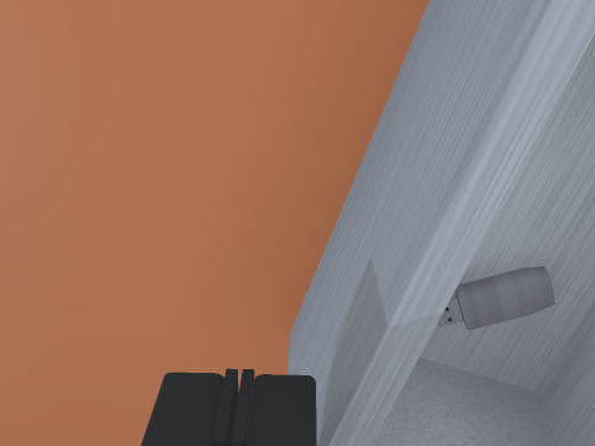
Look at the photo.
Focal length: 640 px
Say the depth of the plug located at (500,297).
It's 17 cm away.
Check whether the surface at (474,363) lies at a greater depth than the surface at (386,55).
Yes
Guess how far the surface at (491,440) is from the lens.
I'd estimate 17 cm.
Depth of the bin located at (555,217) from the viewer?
I'd estimate 17 cm.
